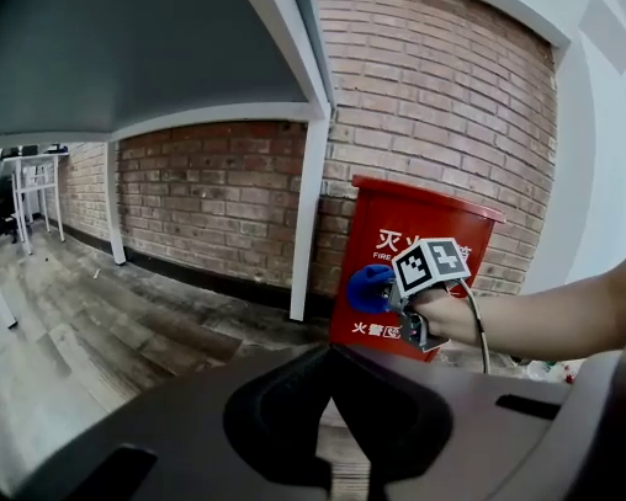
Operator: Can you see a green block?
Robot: no
